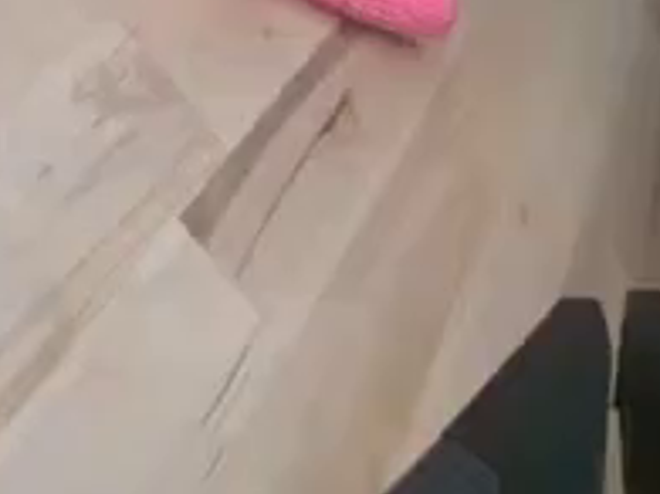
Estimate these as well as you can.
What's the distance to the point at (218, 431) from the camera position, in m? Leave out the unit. 0.263
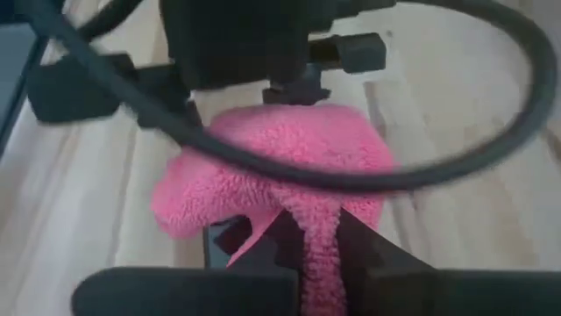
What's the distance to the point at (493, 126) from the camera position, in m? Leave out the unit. 0.238
